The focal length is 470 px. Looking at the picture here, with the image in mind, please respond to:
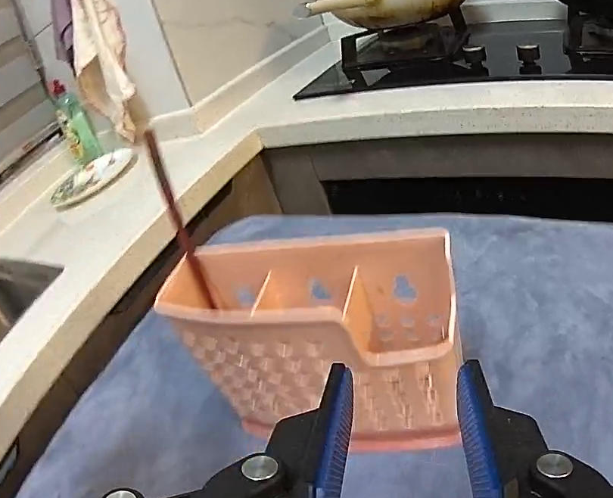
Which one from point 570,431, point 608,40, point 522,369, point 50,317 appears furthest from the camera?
point 608,40

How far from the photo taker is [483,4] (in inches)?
38.42

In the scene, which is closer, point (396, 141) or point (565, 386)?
point (565, 386)

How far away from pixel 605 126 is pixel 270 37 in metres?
0.79

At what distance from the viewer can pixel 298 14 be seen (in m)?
1.12

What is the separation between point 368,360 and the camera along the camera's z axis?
0.847ft

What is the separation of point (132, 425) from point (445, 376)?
31.6 centimetres

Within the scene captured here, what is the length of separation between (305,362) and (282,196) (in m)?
0.64

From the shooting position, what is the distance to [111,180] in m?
0.85

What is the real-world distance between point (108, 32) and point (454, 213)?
2.433 feet

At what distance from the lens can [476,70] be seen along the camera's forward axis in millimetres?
705

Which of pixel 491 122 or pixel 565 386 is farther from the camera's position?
pixel 491 122

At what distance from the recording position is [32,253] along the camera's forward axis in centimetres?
73.1

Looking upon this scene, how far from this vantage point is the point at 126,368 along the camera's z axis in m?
0.49

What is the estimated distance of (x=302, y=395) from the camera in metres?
0.30

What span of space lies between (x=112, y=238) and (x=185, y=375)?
27.8 cm

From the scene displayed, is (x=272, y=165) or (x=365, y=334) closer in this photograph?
(x=365, y=334)

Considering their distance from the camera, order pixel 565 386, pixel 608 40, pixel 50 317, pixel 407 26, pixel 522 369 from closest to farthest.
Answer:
pixel 565 386 < pixel 522 369 < pixel 50 317 < pixel 608 40 < pixel 407 26

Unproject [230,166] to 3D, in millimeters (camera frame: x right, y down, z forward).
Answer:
(-126, -133, 752)

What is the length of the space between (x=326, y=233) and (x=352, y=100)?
1.010 feet

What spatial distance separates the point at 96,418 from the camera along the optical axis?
440 millimetres

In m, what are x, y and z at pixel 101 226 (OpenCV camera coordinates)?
(-0.327, -0.036, 0.691)

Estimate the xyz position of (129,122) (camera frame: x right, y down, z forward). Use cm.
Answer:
(-38.2, -26.0, 91.5)
